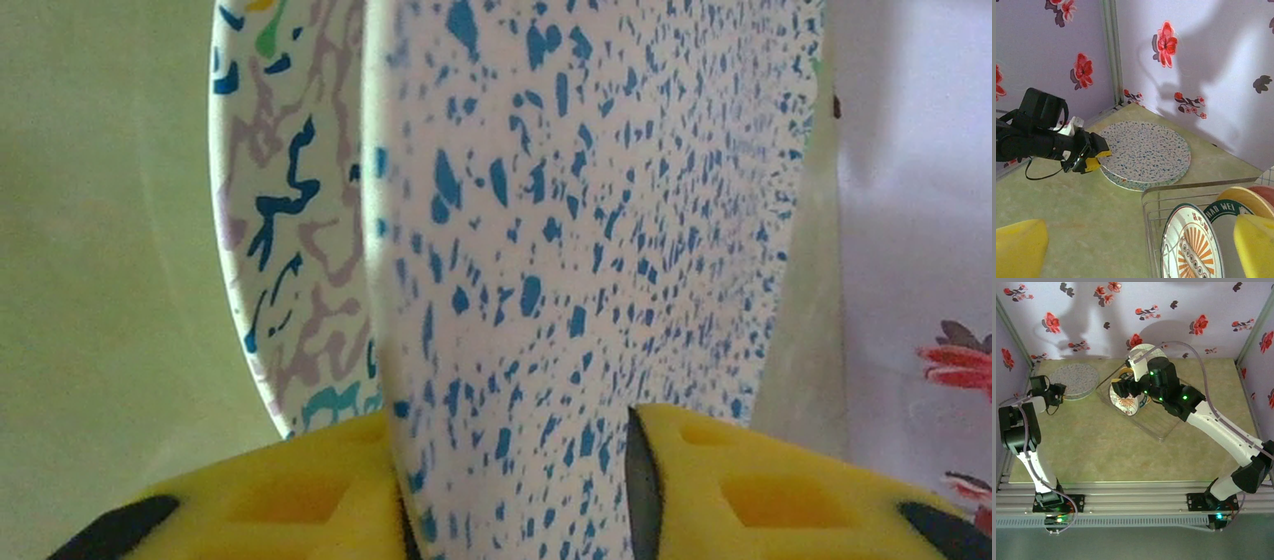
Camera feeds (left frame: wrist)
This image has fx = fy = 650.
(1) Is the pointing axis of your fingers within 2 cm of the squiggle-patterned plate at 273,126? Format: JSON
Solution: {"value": false}
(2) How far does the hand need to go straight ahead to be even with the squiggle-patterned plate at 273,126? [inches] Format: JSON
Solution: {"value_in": 0.7}
